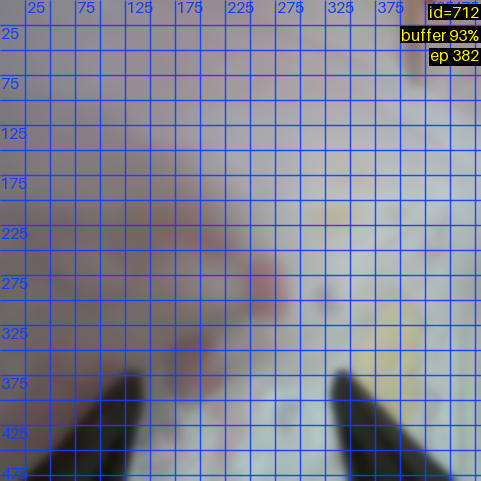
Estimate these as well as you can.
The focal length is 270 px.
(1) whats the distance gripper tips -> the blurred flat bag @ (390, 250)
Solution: 0.117 metres
